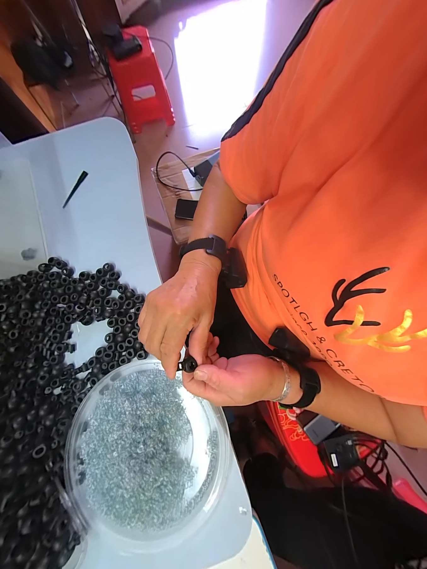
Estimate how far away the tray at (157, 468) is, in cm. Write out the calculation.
Endpoints: (144, 360), (144, 553)
Physical size ≈ 27.2 cm
Size in the image = 553 − 360 = 193 px
Focal length ≈ 180 px
Distance = focal length × physical size ÷ size in the image = 180 × 27.2 ÷ 193 = 25.4 cm
